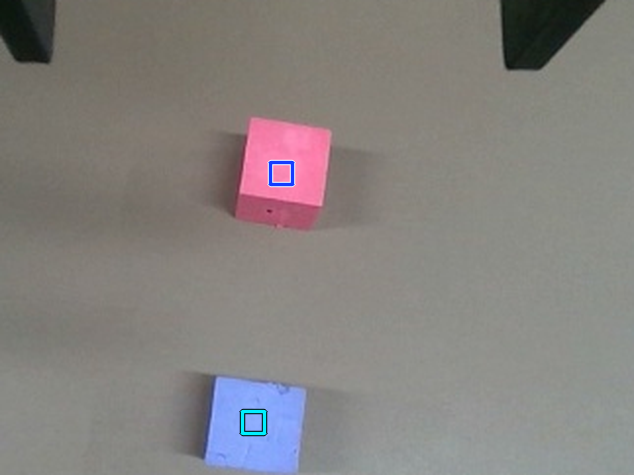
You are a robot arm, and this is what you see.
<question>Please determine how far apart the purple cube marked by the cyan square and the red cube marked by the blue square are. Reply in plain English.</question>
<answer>They're about 17.6 centimetres apart.</answer>
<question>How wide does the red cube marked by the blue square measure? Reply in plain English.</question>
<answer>The red cube marked by the blue square: about 6.3 centimetres.</answer>
